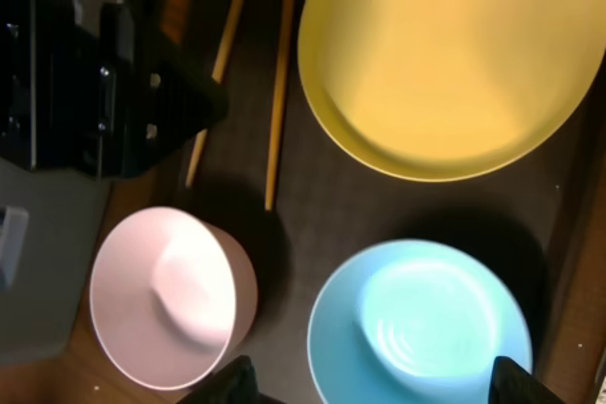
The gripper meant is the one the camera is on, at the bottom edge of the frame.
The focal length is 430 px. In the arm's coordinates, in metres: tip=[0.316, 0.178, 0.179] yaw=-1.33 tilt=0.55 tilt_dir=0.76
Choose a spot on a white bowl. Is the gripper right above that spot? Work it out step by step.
White bowl: at (173, 291)
Where the gripper would land: (452, 307)
Error right in the image: about -0.212 m
Error up in the image: about 0.002 m
Image right, in the arm's axes = (cos(yaw), sin(yaw)) = (cos(-1.33), sin(-1.33)) = (0.238, -0.971)
Image up, in the arm's axes = (-sin(yaw), cos(yaw)) = (0.971, 0.238)
Move = error right * image right + error up * image up = -0.212 * (0.238, -0.971) + 0.002 * (0.971, 0.238) = (-0.049, 0.206) m
New position = tip + move = (0.316, 0.178) + (-0.049, 0.206) = (0.267, 0.384) m
Length of the move = sqrt((-0.049)^2 + 0.206^2) = 0.212 m
Lined up (within 0.02 m)? 0.212 >= 0.02, so no
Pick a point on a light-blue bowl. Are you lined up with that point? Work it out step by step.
Light-blue bowl: at (417, 316)
Where the gripper would land: (452, 307)
Error right in the image: about -0.021 m
Error up in the image: about -0.007 m
Image right, in the arm's axes = (cos(yaw), sin(yaw)) = (cos(-1.33), sin(-1.33)) = (0.238, -0.971)
Image up, in the arm's axes = (-sin(yaw), cos(yaw)) = (0.971, 0.238)
Move = error right * image right + error up * image up = -0.021 * (0.238, -0.971) + (-0.007) * (0.971, 0.238) = (-0.012, 0.019) m
New position = tip + move = (0.316, 0.178) + (-0.012, 0.019) = (0.304, 0.197) m
Length of the move = sqrt((-0.012)^2 + 0.019^2) = 0.022 m
Lined up (within 0.02 m)? 0.022 >= 0.02, so no
